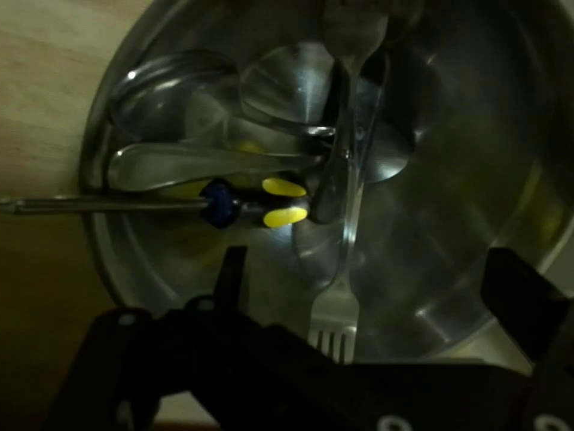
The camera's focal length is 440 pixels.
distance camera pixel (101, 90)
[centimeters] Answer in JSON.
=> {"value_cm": 14.3}
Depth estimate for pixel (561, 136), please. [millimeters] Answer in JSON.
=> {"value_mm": 211}
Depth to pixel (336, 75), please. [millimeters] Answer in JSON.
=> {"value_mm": 261}
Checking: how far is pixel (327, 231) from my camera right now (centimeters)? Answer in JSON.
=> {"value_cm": 28.7}
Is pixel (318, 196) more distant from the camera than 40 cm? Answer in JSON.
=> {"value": false}
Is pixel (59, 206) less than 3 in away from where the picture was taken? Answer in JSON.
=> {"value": false}
